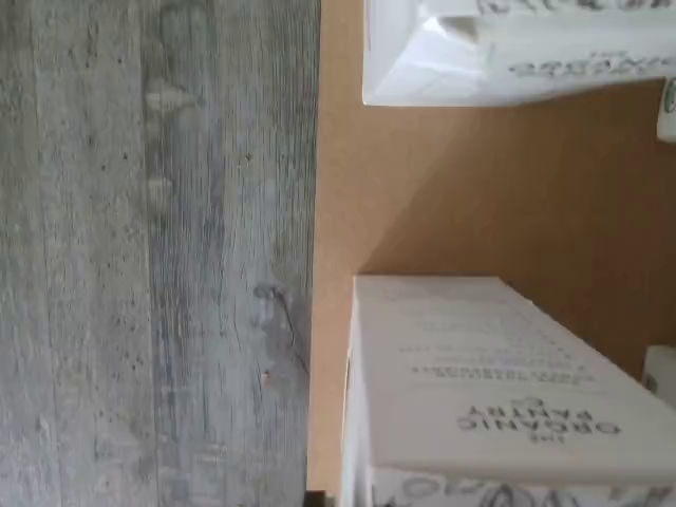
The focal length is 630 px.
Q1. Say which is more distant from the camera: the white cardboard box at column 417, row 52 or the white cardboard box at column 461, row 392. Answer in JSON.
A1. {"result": "white cardboard box at column 461, row 392"}

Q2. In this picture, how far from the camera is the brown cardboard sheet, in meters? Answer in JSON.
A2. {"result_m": 0.277}

